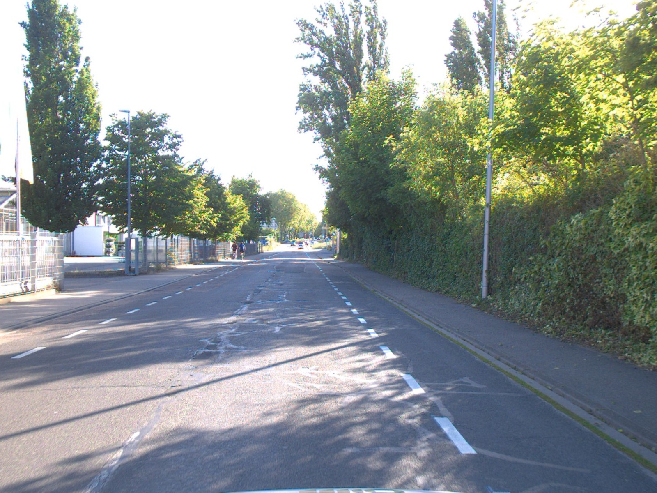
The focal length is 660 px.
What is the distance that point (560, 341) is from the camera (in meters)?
10.3

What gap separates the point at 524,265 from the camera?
13.6 m

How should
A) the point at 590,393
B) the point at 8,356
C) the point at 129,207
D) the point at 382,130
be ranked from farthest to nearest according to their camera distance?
the point at 129,207 → the point at 382,130 → the point at 8,356 → the point at 590,393

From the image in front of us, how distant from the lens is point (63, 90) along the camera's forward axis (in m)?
30.2

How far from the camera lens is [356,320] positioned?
13.3 metres

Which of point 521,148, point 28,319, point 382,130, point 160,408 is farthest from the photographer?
point 382,130

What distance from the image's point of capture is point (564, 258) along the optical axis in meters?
11.3

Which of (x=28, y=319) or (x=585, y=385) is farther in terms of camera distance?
(x=28, y=319)

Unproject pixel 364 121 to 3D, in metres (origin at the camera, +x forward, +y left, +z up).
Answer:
(29.49, -1.61, 5.30)

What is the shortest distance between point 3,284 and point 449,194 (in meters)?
12.9

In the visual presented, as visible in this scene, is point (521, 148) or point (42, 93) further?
point (42, 93)

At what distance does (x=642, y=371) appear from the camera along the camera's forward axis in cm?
781

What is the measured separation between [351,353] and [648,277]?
4006 mm

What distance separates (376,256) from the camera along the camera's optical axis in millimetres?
39276

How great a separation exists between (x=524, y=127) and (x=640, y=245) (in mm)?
3261

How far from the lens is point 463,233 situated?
745 inches

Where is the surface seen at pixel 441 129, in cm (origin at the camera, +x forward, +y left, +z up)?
(2131, -363, 357)

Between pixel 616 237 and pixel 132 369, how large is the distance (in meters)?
6.78

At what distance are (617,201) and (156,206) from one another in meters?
29.2

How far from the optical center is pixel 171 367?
8.23m

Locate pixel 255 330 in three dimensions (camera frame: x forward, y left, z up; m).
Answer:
(11.64, 1.29, -1.42)

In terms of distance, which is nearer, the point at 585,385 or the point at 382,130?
the point at 585,385

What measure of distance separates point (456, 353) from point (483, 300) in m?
6.76
